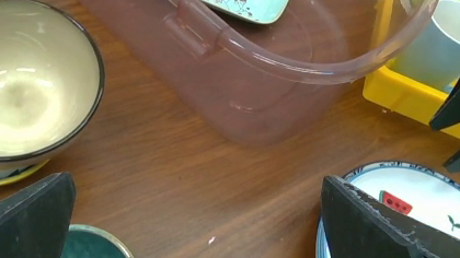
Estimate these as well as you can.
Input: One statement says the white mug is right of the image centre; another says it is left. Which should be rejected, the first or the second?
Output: the second
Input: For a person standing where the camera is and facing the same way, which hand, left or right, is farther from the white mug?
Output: left
